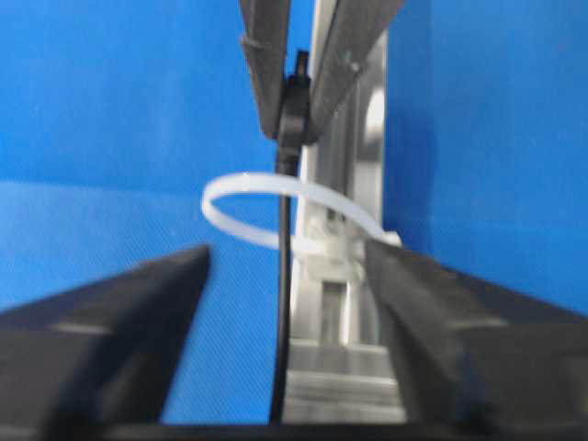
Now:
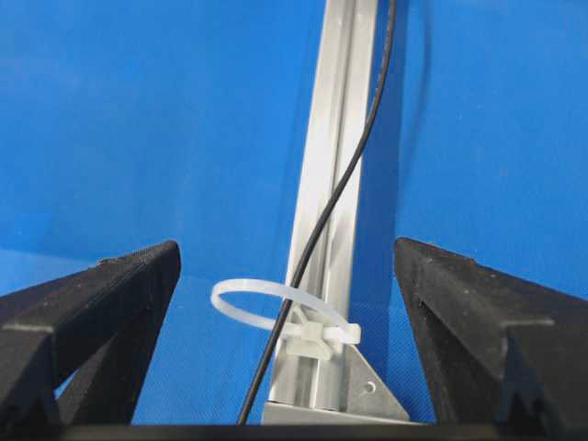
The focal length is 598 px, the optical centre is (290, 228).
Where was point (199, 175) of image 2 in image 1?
[186, 75]
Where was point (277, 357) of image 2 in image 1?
[297, 286]
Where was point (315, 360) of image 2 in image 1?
[343, 284]
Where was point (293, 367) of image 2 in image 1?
[317, 295]
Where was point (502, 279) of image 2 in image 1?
on the gripper
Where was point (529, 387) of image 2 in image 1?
on the gripper
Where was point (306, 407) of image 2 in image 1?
[335, 344]
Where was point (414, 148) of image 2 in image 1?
[449, 23]
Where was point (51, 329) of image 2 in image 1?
on the gripper
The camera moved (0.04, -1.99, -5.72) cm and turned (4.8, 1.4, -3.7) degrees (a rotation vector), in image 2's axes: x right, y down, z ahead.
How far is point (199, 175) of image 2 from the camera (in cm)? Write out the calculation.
Match in image 1: (186, 75)
Lens distortion: small
Without the rotation = (186, 75) rotated by (-4.8, -1.4, 3.7) degrees = (181, 120)
Shift in y = 120 − 175 = -55 px
Pixels from centre = 120 − 228 = -108 px
Depth = (focal length × move down − pixels from centre × move ahead) / shift = (598 × (-1.99) − (-108) × (-5.72)) / (-55) = (-1190.02 − 617.76) / (-55) = -1807.78 / (-55) = 32.9 cm
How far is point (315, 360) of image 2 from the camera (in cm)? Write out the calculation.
Match in image 1: (343, 284)
Lens distortion: small
Without the rotation = (343, 284) rotated by (-4.8, -1.4, 3.7) degrees = (323, 338)
Shift in y = 338 − 360 = -22 px
Pixels from centre = 338 − 228 = 110 px
Depth = (focal length × move down − pixels from centre × move ahead) / shift = (598 × (-1.99) − 110 × (-5.72)) / (-22) = (-1190.02 − (-629.2)) / (-22) = -560.82 / (-22) = 25.5 cm
